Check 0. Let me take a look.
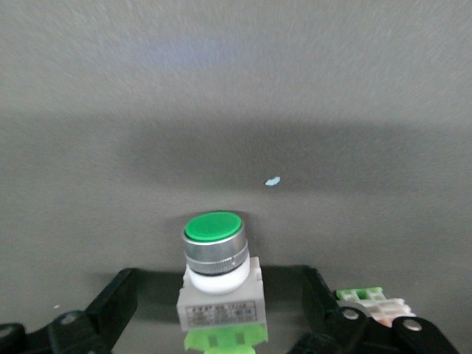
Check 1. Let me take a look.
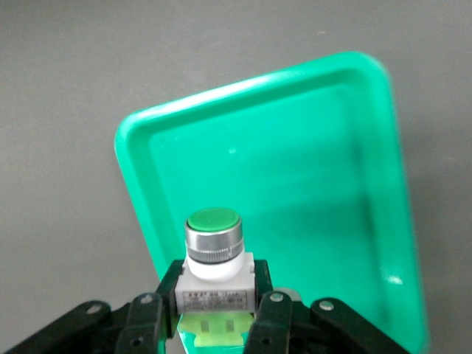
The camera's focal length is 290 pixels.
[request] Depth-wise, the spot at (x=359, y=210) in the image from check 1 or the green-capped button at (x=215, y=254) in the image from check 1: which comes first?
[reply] green-capped button at (x=215, y=254) in the image from check 1
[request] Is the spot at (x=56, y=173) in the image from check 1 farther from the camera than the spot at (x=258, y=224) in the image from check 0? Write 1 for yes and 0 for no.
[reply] 1
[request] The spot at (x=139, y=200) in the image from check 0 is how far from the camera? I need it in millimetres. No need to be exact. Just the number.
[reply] 133
